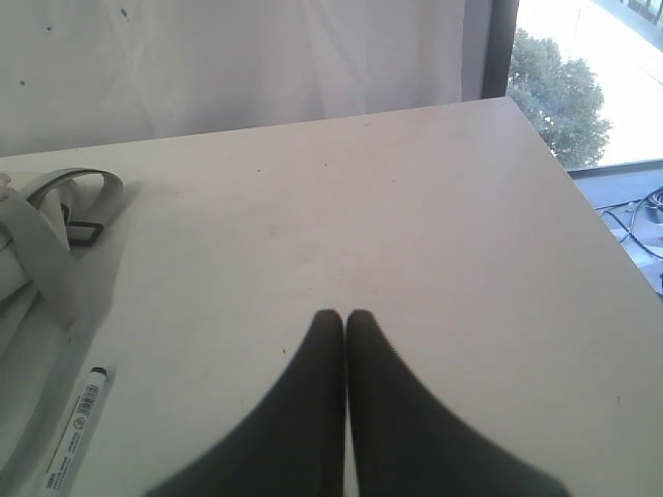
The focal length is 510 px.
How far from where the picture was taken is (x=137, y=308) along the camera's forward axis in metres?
0.472

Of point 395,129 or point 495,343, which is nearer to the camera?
point 495,343

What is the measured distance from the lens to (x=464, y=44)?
0.685 meters

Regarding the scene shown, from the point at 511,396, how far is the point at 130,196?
0.463 metres

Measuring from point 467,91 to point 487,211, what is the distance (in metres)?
0.266

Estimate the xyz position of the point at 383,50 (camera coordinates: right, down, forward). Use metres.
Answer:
(0.070, -0.231, 0.675)

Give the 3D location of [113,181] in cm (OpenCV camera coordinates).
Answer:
(-25.5, -5.2, 60.4)

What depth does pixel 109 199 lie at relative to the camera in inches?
23.69

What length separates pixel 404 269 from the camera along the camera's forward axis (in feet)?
1.591

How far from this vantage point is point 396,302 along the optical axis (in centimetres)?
45.6

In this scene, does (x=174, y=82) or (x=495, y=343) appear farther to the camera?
(x=174, y=82)

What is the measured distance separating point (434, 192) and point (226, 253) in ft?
0.781

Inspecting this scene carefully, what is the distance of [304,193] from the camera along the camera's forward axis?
1.930 feet

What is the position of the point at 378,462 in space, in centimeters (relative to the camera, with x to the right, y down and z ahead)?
(0.6, 2.9, 6.3)

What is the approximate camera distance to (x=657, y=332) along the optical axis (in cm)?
41.2

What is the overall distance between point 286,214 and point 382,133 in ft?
0.652

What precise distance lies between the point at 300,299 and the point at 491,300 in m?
0.169

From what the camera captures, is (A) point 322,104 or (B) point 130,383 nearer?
(B) point 130,383

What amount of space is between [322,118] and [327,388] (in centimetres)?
67.7

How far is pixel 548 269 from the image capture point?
0.471m

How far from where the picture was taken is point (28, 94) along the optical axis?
678 mm
